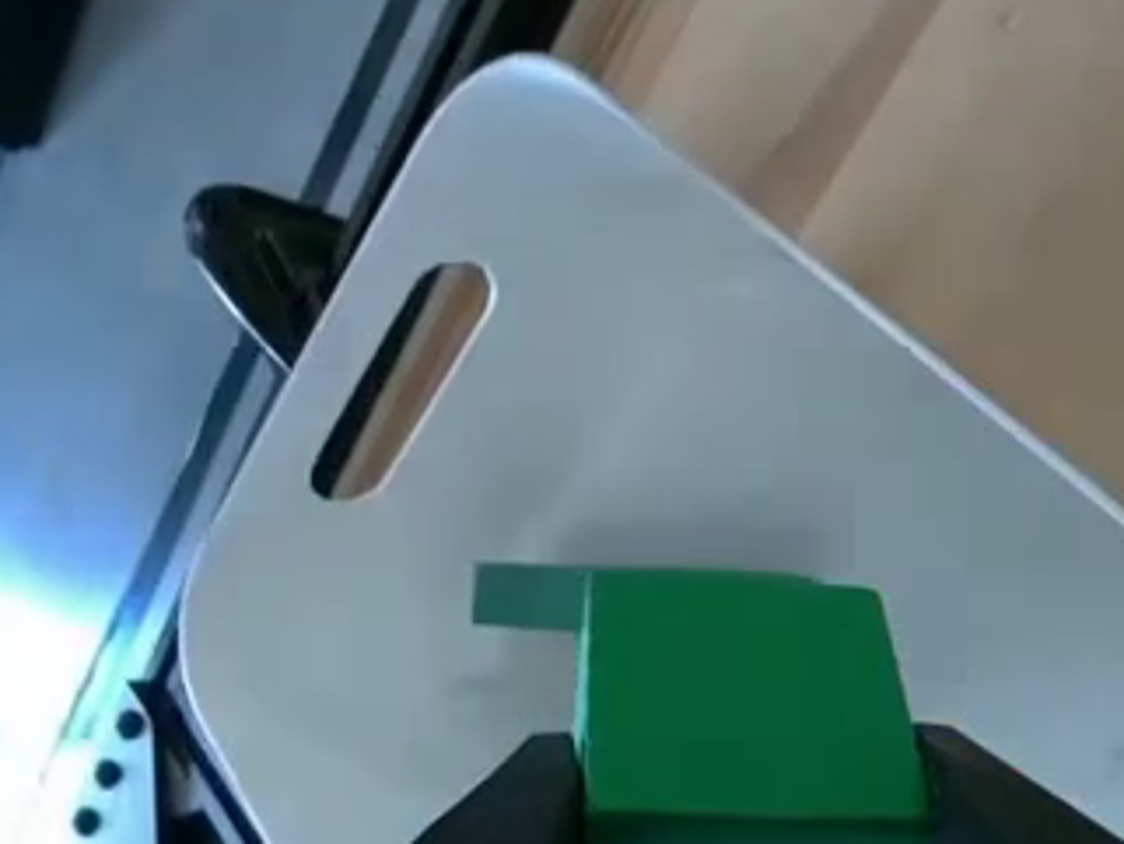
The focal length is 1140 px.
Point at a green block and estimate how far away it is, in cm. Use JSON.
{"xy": [730, 698], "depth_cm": 9.8}
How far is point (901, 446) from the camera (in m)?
0.218
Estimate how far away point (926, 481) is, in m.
0.215
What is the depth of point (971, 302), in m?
0.215
